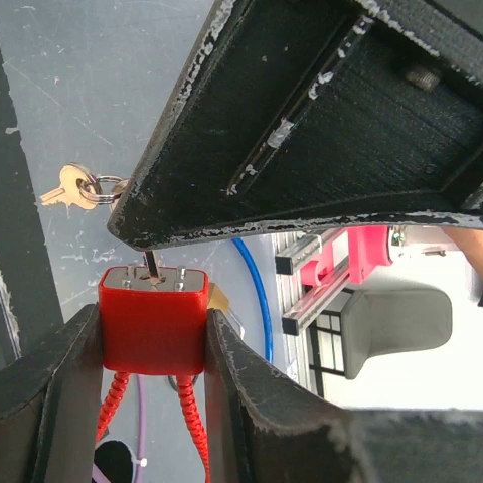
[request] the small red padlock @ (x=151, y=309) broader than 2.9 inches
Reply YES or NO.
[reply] NO
